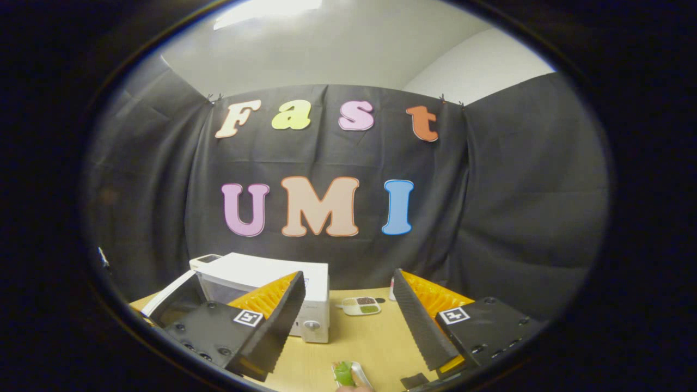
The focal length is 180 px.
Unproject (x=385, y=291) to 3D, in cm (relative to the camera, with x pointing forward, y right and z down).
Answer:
(83.3, 20.5, 57.9)

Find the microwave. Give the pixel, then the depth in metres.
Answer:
[272,272], 0.500 metres

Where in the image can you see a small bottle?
(391, 294)

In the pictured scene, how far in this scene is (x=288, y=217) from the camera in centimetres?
81.1

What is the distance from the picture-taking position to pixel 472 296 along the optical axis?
2.142 ft

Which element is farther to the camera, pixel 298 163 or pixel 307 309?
pixel 298 163

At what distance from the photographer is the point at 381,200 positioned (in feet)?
2.873

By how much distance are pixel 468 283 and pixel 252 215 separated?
1.264m

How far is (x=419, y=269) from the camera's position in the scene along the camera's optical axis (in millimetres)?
897

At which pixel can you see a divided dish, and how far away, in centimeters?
(359, 306), 66.6 centimeters

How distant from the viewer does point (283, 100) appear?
31.54 inches

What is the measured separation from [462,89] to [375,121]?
0.927 meters

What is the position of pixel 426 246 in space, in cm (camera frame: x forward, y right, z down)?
(89.7, 44.1, 30.9)

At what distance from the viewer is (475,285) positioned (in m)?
0.668

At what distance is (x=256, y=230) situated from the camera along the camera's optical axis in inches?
30.76

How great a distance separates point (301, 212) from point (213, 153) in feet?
2.115

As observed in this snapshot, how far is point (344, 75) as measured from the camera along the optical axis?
163.8 centimetres

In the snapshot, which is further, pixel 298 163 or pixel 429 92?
pixel 429 92

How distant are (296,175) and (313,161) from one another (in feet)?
0.376

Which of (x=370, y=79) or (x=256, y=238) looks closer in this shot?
(x=256, y=238)
